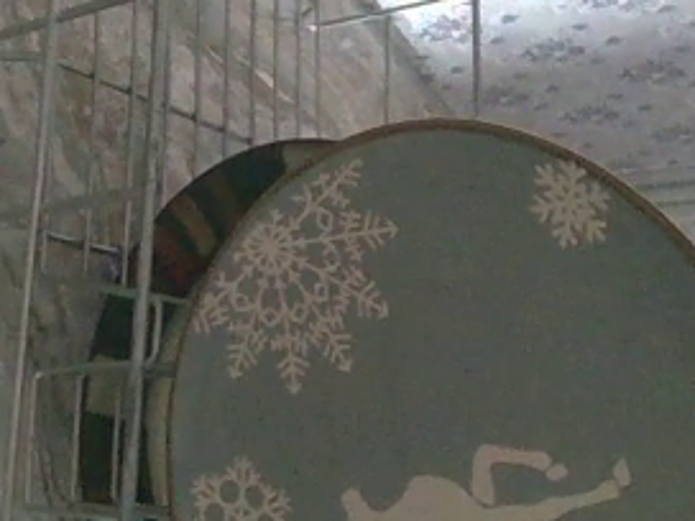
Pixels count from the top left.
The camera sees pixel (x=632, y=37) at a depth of 0.80 meters.
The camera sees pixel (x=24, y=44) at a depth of 0.43 meters.
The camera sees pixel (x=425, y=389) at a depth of 0.31 meters.
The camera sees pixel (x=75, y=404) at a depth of 0.44 meters.
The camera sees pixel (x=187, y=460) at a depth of 0.35 meters.
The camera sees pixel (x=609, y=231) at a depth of 0.27 meters.
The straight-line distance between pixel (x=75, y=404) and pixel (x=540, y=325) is 0.24 meters.
